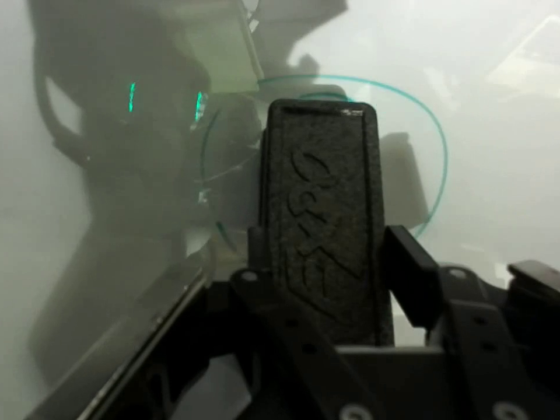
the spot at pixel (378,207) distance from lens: 180 millimeters.
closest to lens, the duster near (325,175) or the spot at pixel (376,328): The spot at pixel (376,328).
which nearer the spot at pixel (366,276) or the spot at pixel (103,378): The spot at pixel (103,378).
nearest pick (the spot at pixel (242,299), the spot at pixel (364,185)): The spot at pixel (242,299).
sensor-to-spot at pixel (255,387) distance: 103 millimeters.
